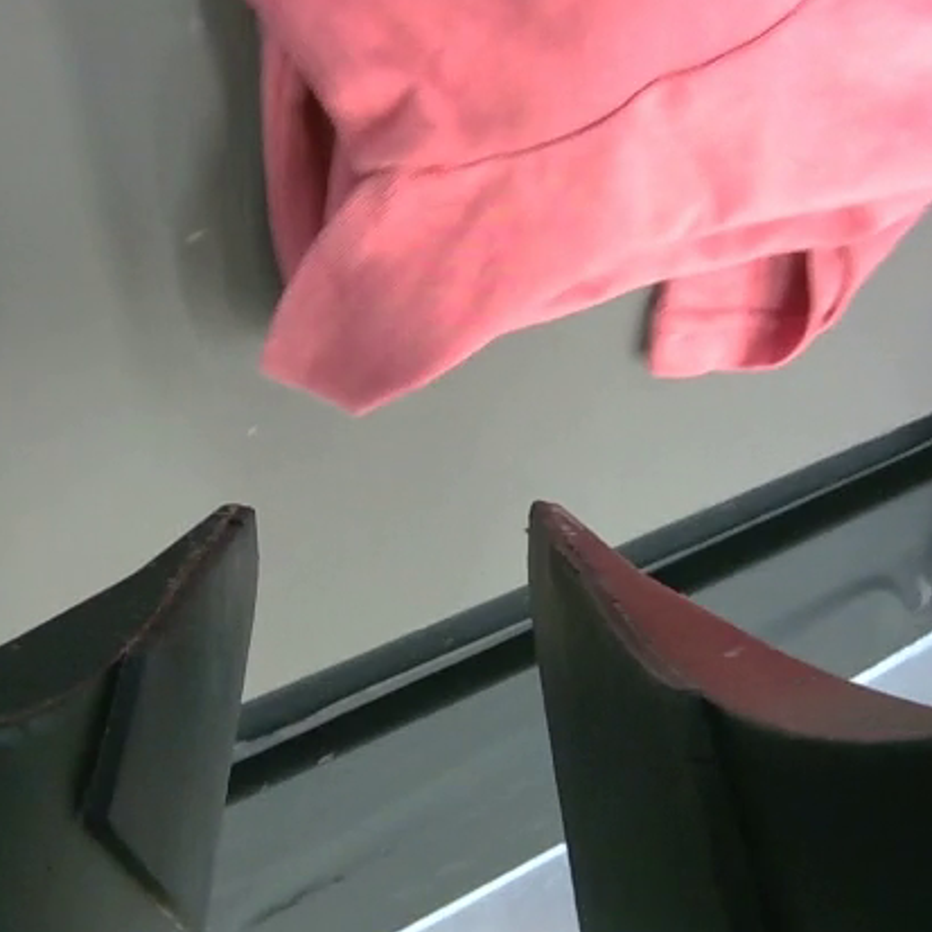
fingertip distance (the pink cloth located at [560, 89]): 84 millimetres.
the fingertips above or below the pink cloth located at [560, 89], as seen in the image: Below.
